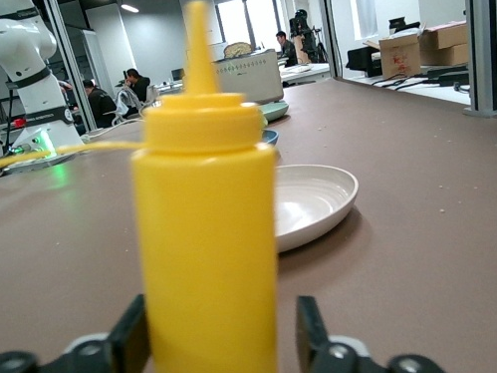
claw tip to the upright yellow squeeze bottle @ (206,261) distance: 2.4 in.
